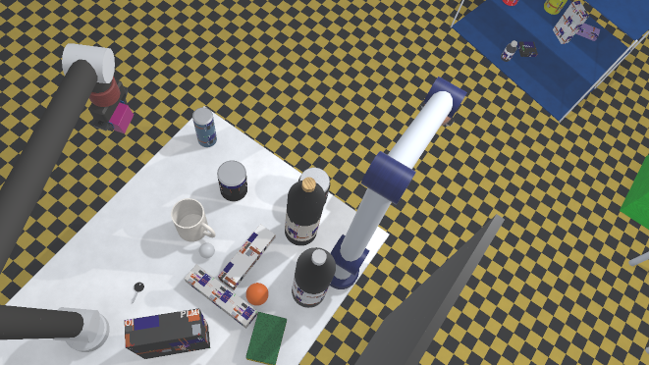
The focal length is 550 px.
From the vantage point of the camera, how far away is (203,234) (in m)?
1.44

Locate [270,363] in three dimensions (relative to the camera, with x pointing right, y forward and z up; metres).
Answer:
(-0.128, 1.302, -0.432)

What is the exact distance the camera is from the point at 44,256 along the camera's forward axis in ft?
7.12

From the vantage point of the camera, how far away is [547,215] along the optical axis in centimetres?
246.0

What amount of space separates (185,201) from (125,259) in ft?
0.71

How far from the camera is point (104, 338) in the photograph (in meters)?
1.30

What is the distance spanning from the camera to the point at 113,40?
2616mm

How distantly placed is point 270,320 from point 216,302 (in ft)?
0.46

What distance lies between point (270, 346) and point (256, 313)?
0.296ft

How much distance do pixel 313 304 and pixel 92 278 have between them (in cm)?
55.4

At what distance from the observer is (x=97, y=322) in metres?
1.26

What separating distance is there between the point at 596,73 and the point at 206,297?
2.00 m

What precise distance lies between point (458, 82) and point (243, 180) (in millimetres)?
1646

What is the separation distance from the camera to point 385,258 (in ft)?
7.55

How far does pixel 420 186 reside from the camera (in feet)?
8.06

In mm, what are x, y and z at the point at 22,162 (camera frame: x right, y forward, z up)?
(-501, 925, 33)

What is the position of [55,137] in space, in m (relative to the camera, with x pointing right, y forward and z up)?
(-0.472, 0.979, 0.078)

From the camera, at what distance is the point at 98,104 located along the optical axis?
1.23 metres
